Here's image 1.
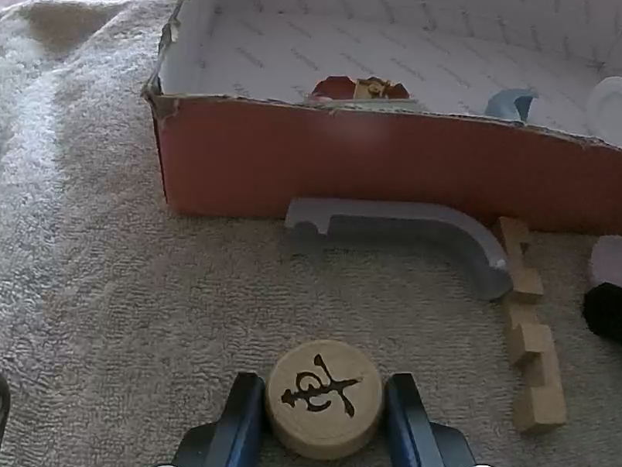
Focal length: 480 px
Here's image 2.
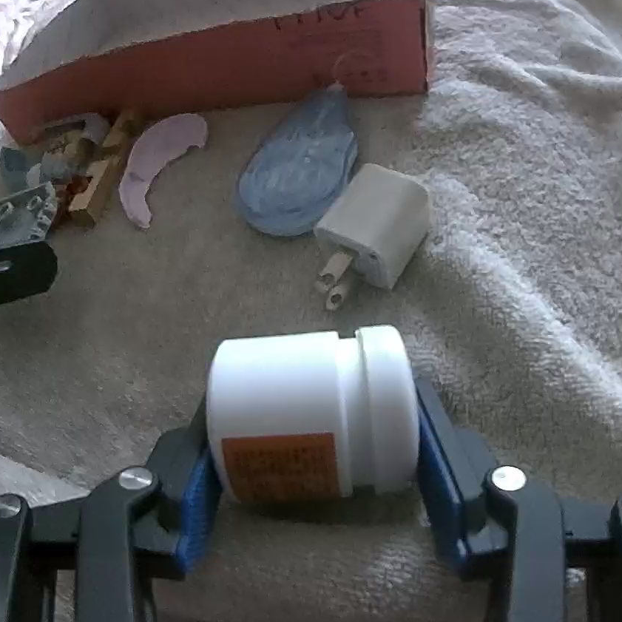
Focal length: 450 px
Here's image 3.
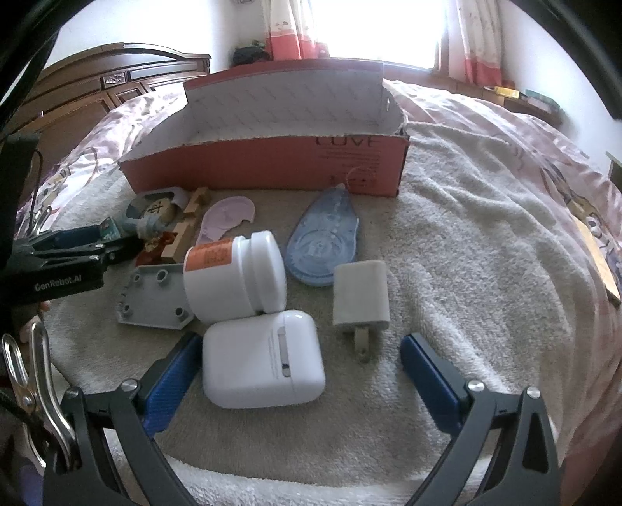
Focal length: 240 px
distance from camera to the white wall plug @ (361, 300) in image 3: 10.3 cm.
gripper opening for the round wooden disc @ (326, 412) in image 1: 2.9 cm.
